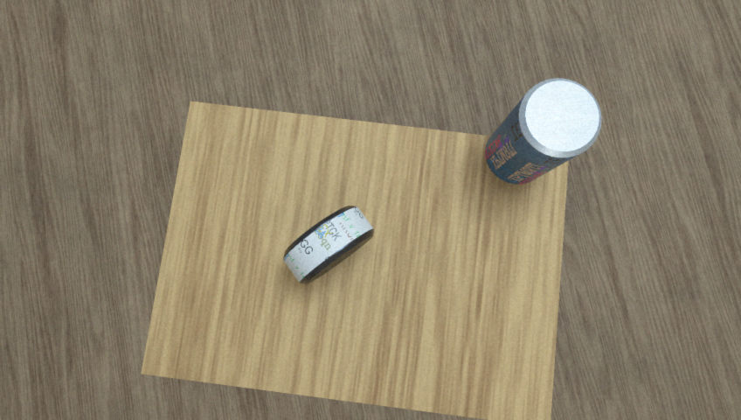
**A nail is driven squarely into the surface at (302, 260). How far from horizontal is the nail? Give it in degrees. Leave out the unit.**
54

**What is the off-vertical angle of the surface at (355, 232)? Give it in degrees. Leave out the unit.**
51

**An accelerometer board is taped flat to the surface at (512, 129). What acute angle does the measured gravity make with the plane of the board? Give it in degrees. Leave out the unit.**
0

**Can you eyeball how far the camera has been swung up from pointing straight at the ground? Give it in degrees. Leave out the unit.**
8

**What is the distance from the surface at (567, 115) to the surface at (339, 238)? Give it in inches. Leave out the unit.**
8.3

